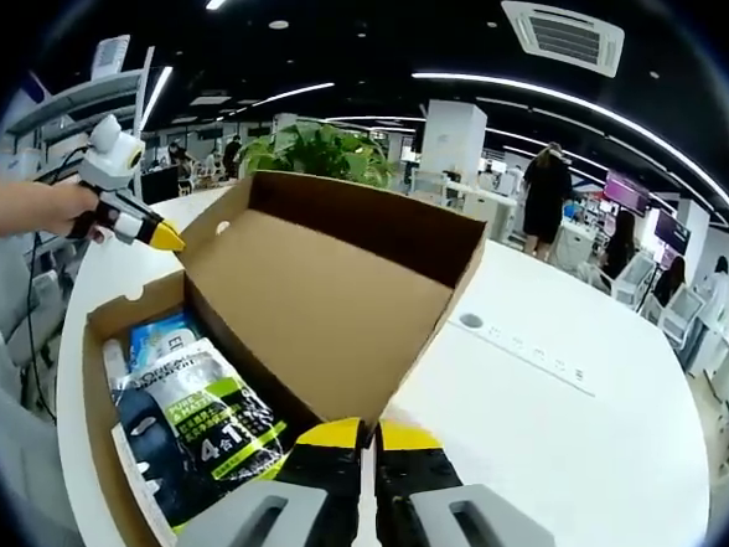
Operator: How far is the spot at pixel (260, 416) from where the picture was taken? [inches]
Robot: About 6.2 in.
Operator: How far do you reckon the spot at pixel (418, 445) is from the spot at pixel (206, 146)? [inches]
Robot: About 282.3 in.
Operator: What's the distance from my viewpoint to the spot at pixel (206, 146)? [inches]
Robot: About 201.0 in.
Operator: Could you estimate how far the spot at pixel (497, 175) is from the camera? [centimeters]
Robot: About 484.8 cm.
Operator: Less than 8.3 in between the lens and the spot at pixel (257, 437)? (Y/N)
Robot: Y.
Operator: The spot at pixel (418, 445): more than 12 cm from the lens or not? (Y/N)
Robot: N.
